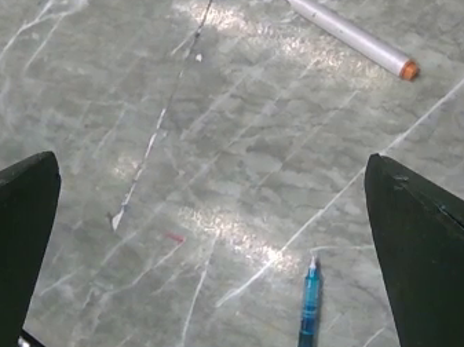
### If objects in the photo were listed from top to bottom, which of the blue-teal pen at (314, 281) or the white pen at (377, 51) would come later?
A) the blue-teal pen
B) the white pen
A) the blue-teal pen

### Reading the photo as a north-up map, which of the blue-teal pen at (314, 281) or the white pen at (377, 51) would you reach first when walking in from its northern edge?
A) the blue-teal pen
B) the white pen
B) the white pen

### Suppose the lens faces south horizontally: is the white pen at (377, 51) more to the east or west of the image centre?
A) east
B) west
B) west

### Turning the picture 90 degrees anticlockwise into portrait, which half would hold the blue-teal pen at (314, 281), the bottom or top?
A) bottom
B) top
B) top

